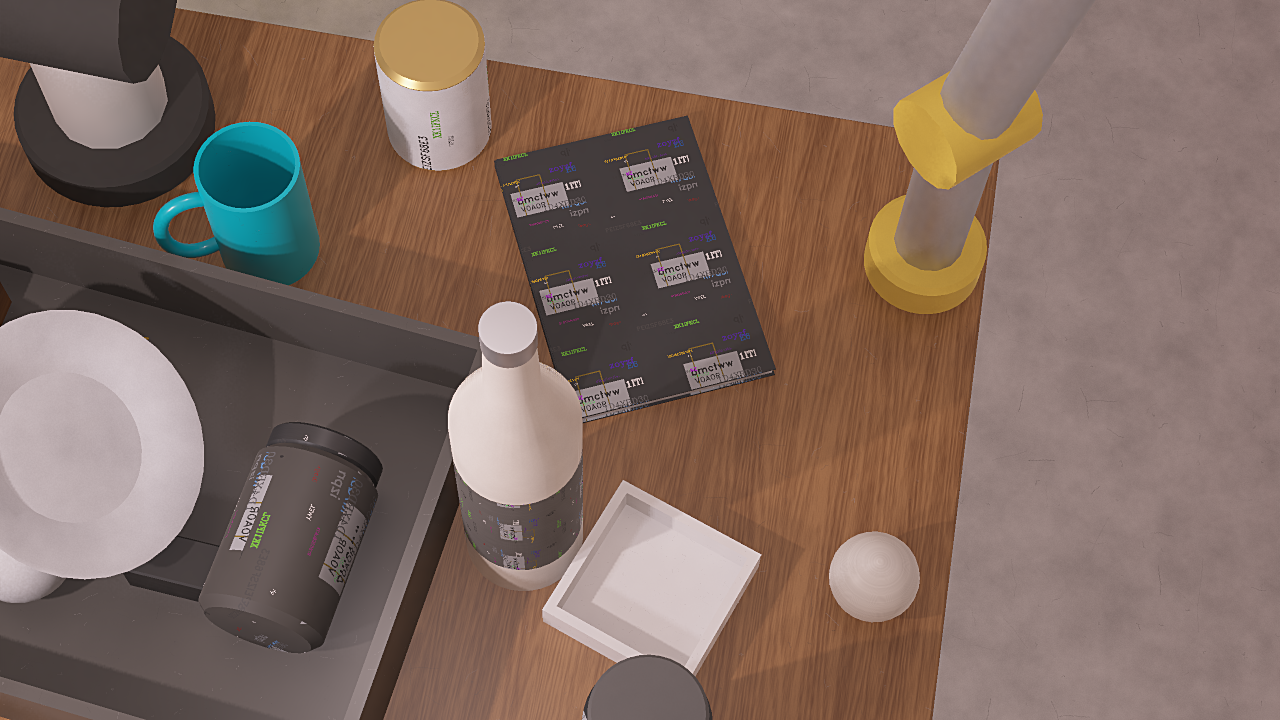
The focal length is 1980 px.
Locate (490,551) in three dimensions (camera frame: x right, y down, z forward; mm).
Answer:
(-92, 118, 1215)

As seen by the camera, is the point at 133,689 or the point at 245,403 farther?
the point at 245,403

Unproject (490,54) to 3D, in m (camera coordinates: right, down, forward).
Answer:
(-0.172, -0.352, 2.280)

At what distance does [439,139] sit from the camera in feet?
4.461

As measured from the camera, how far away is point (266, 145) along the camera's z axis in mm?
1310

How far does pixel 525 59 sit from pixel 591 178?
3.015 feet

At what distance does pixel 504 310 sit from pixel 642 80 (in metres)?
1.288

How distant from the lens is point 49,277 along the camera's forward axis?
135.3 cm

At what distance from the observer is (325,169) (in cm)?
140.0

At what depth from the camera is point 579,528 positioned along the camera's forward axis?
1.239 m

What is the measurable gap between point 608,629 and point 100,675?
31.8 centimetres

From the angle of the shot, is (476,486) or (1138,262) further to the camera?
(1138,262)

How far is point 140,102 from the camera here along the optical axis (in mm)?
1338

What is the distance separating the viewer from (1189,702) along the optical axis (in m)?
1.966

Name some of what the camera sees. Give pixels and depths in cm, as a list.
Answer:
- can (434, 83): 130.4 cm
- book (633, 268): 136.0 cm

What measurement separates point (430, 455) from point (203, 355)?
17.1 cm

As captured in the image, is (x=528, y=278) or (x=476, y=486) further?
(x=528, y=278)

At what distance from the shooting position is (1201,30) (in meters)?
2.318
